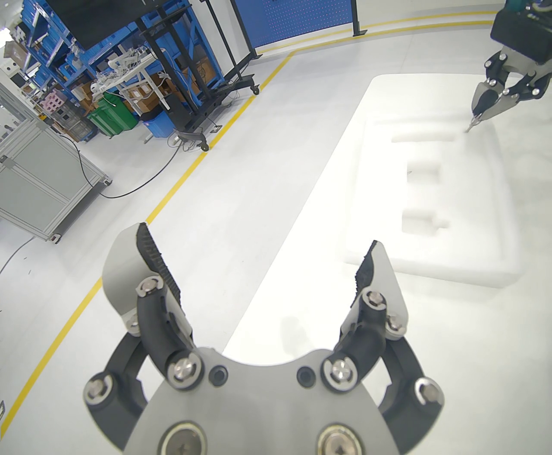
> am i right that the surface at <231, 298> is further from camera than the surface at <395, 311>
Yep
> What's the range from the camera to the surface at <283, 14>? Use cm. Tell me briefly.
About 246.3 centimeters from the camera.
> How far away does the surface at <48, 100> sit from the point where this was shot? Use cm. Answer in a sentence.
Its depth is about 343.7 centimeters.
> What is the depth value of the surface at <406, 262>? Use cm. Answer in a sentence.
The surface at <406, 262> sits about 26.0 centimeters away.
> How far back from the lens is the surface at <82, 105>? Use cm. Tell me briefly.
About 370.1 centimeters.
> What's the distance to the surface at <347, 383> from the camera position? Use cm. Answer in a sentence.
The camera is 5.5 centimeters from the surface at <347, 383>.
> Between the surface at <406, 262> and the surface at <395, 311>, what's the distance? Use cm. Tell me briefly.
Estimated: 22.0 centimeters.
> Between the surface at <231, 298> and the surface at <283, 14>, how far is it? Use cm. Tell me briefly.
Around 344.3 centimeters.
